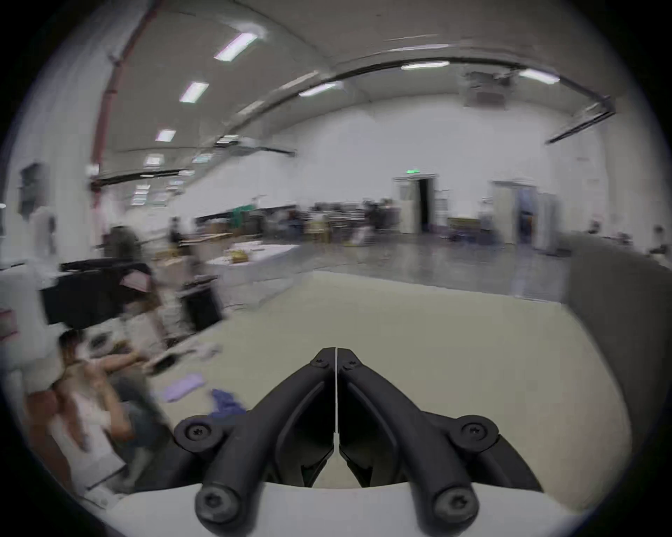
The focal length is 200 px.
* **the surface at (293,173) depth from viewpoint:** 8.90 m
* **the surface at (442,172) depth from viewpoint:** 5.83 m
* **the surface at (468,218) depth from viewpoint:** 5.55 m
* **the surface at (425,102) depth from viewpoint:** 5.12 m
* **the surface at (251,399) depth from viewpoint:** 0.51 m
* **the surface at (469,158) depth from viewpoint:** 5.16 m
* **the surface at (280,217) camera depth:** 6.46 m
